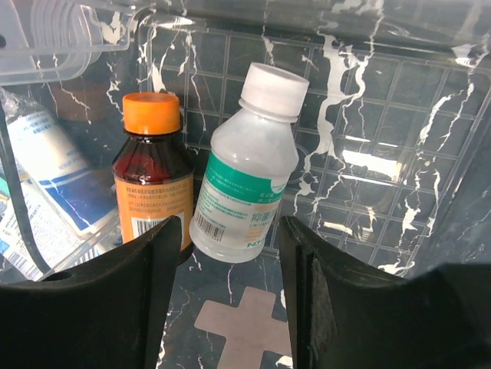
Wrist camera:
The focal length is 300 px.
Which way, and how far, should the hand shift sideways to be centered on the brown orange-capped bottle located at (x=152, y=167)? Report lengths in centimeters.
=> left: 3.9 cm
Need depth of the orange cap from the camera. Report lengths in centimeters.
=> 14.5 cm
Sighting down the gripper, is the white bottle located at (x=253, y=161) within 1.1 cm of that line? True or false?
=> false
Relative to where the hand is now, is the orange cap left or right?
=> left
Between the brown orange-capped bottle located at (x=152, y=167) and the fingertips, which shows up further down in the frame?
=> the fingertips
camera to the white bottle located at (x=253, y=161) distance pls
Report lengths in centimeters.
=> 14.0 cm
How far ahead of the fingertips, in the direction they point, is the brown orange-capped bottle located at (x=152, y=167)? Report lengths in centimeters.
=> 2.4 cm
